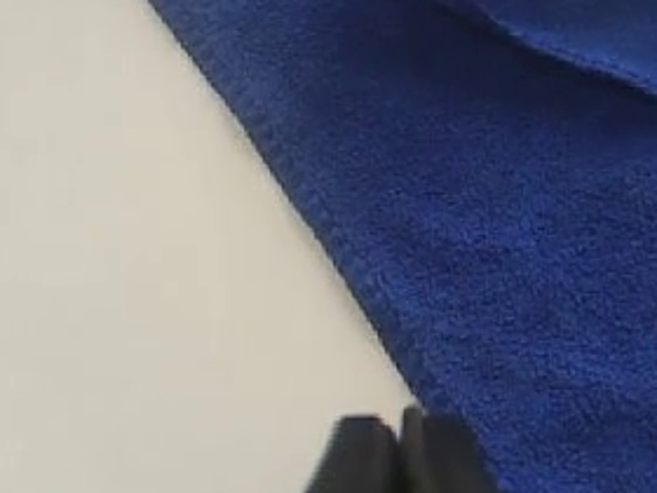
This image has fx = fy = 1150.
How do the spot at (306, 299) and the spot at (364, 435) compare, which is closer to the camera?
The spot at (364, 435).

distance from camera to the spot at (130, 252)?
About 10.3 inches.

Where along the depth axis is the spot at (407, 149), counting from the camera?
About 10.7 inches.

The spot at (3, 365) — depth?
About 9.8 inches.

Is the spot at (583, 390) more than 22 inches from where the picture was taken? (Y/N)
N.

Depth estimate for the spot at (634, 449), please.
About 9.5 inches.

